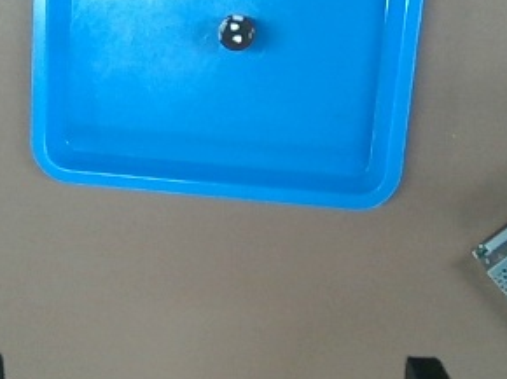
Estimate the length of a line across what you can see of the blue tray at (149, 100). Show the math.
Physical size ~ 33.3 cm
Edges: (34, 27), (414, 59)
Size in the image = sqrt((414 - 34)**2 + (59 - 27)**2) = 381 px
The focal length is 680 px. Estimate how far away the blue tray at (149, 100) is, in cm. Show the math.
Distance from the camera = focal length * physical size / size in the image = 680 * 33.3 / 381 = 59.4 cm
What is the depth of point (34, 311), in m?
0.671
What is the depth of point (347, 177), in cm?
62.3
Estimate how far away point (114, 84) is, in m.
0.625
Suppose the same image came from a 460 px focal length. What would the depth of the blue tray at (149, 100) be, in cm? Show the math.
Distance from the camera = focal length * physical size / size in the image = 460 * 33.3 / 381 = 40.2 cm
